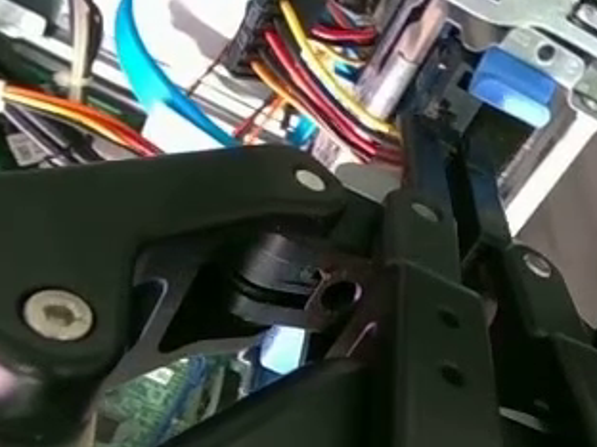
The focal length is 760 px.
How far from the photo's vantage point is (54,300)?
75mm

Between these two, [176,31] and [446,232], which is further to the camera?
[176,31]

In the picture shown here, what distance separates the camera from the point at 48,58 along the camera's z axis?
0.32 metres

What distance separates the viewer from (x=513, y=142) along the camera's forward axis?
6.32 inches

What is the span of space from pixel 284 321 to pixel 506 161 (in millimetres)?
72

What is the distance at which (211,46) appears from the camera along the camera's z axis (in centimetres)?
31.7

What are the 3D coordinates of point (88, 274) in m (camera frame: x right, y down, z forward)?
(-0.021, 0.005, 0.080)

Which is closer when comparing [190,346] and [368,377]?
[368,377]

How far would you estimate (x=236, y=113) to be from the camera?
33.0cm

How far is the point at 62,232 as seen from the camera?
0.08 meters

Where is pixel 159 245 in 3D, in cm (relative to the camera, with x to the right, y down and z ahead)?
(-1.6, 0.3, 9.0)

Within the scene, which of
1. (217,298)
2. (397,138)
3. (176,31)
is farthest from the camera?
(176,31)

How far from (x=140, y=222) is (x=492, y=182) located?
8.1 centimetres

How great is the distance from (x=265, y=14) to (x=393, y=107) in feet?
0.11

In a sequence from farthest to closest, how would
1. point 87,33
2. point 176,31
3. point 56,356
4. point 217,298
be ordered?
point 176,31 > point 87,33 > point 217,298 > point 56,356

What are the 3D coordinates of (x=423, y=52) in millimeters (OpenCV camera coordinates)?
(27, -37, 160)

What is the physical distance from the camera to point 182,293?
101 millimetres

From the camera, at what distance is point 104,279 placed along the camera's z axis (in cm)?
8.0

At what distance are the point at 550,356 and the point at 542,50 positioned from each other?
7.0 cm

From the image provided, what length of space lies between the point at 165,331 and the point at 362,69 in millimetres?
120

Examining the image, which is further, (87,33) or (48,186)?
(87,33)

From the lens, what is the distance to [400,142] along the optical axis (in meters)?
0.16

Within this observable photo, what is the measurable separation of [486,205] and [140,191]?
0.07 meters
